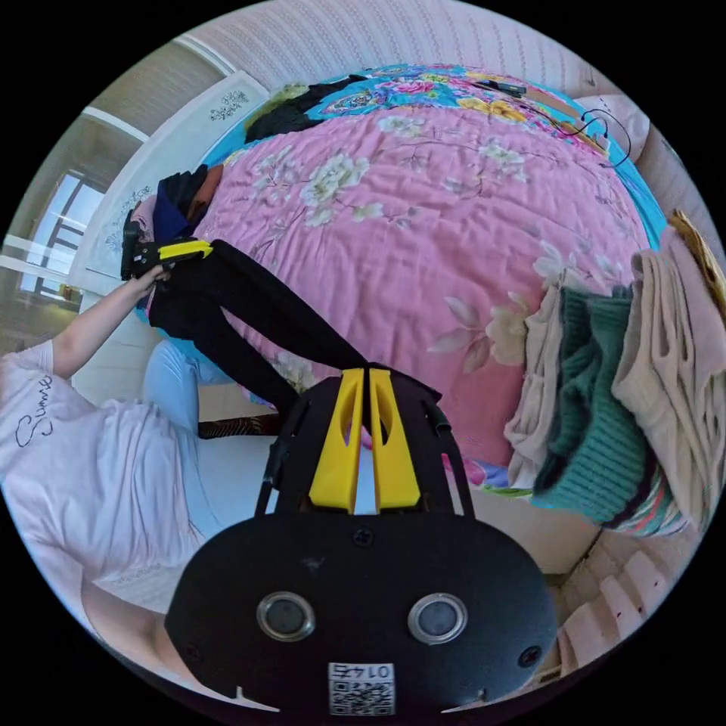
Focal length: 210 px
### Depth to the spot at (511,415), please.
22.2 centimetres

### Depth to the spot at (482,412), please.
23.5 centimetres

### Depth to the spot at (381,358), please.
27.5 centimetres

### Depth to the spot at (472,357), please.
24.1 centimetres

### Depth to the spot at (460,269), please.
25.2 centimetres

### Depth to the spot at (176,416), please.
44.0 centimetres

